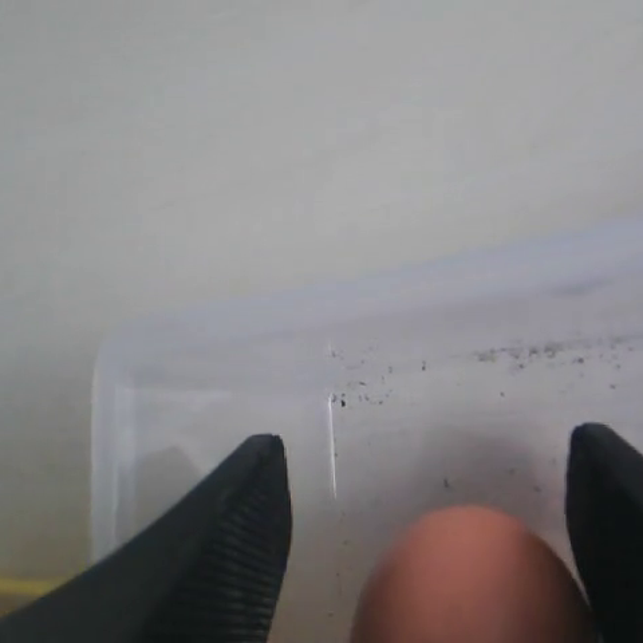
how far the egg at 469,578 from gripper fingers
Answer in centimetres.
2.6 centimetres
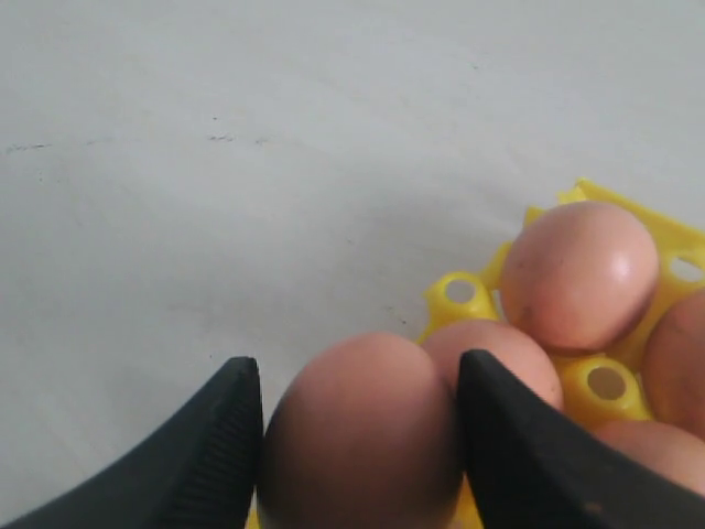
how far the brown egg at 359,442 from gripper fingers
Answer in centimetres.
2.4 centimetres
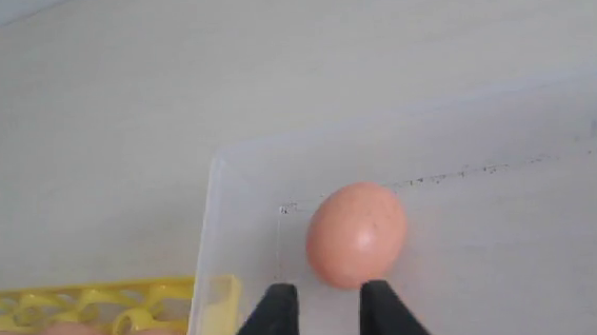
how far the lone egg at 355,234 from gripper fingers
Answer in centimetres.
10.9 centimetres
